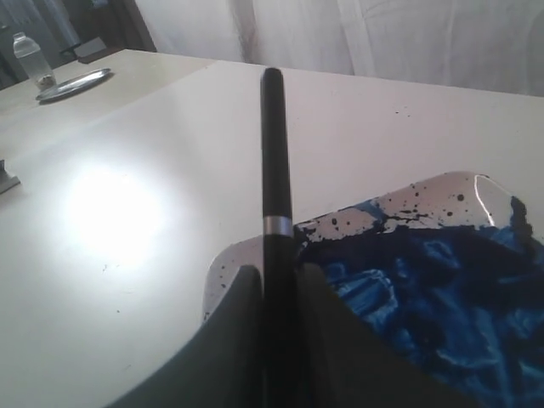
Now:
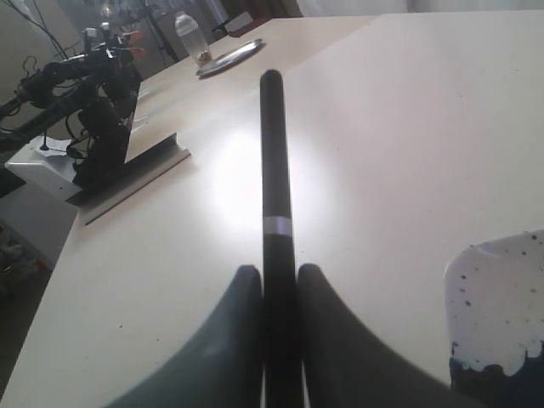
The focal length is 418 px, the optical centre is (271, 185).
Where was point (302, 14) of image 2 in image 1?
[155, 48]
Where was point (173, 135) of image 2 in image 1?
[2, 162]
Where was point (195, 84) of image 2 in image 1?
[34, 109]
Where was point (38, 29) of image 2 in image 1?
out of view
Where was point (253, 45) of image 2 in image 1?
[100, 74]
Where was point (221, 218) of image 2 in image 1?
[47, 241]
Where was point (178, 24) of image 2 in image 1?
[15, 45]
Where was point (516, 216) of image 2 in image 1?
hidden
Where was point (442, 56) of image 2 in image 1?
[254, 102]
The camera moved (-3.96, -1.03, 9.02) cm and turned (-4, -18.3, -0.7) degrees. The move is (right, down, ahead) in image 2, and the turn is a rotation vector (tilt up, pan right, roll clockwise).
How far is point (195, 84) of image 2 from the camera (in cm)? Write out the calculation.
In image 1: (34, 109)
Lens distortion: small
Corrected for the turn = (34, 109) rotated by (4, 18.3, 0.7) degrees = (187, 87)
Shift in x = 187 − 195 = -8 px, too small to triangulate
Depth ≈ 144.1 cm
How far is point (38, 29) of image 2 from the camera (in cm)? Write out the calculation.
In image 1: out of view, so can't triangulate
Depth ≈ 134.0 cm
